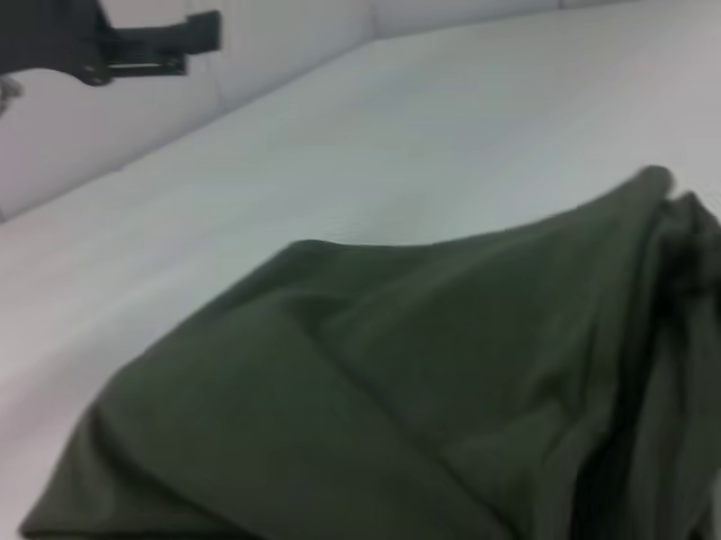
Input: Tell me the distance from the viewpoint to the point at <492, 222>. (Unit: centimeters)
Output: 47.9 centimeters.
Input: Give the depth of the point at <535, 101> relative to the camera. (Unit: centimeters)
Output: 71.0 centimeters.
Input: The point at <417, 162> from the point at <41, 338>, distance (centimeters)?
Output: 35.2 centimeters.
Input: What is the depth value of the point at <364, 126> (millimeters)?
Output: 813 millimeters.
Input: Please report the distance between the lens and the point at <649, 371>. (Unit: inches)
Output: 11.0 inches.
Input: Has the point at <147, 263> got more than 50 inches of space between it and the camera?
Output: No.
